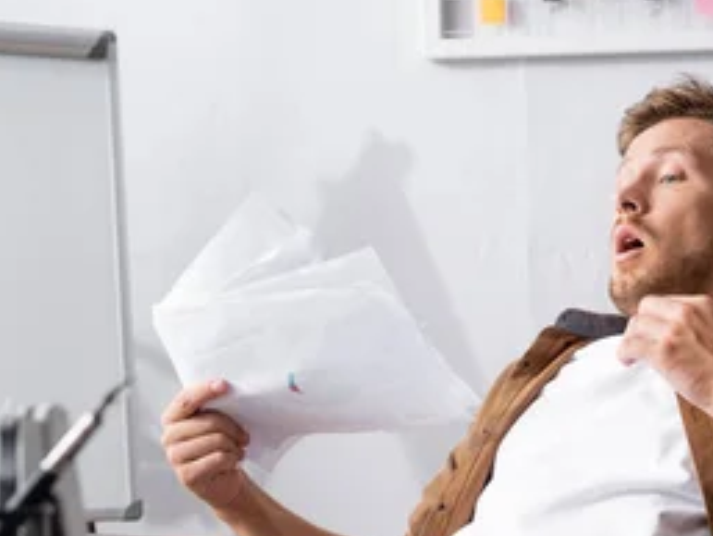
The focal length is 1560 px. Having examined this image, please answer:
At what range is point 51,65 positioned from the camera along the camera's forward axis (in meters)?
2.69

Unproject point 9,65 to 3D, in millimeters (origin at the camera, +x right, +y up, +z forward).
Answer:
(-578, 338, 2658)

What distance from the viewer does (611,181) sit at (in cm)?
285

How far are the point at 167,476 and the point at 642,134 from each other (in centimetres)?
136

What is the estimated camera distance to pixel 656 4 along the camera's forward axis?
2.85m

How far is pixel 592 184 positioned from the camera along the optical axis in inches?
113

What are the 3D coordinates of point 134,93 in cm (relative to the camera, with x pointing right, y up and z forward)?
(-43, 34, 311)

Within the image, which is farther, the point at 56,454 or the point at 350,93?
the point at 350,93

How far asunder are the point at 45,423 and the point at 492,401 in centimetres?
123

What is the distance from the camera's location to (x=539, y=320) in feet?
9.47

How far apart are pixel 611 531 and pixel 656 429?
132mm

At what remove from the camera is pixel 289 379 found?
163cm

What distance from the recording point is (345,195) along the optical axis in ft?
9.79

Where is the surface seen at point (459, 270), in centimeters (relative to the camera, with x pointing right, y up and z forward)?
(19, -1, 293)

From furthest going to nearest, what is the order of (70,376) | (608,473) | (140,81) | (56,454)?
(140,81)
(70,376)
(608,473)
(56,454)

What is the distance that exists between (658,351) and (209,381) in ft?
1.57

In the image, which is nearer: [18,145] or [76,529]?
[76,529]

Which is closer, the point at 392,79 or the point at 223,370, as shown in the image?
the point at 223,370

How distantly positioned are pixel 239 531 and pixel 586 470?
17.5 inches

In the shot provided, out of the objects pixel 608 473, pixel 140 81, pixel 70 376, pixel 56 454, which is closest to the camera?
pixel 56 454

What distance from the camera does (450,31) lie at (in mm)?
2946

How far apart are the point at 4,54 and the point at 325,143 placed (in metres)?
0.64

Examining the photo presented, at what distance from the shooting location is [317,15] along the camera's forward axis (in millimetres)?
3024
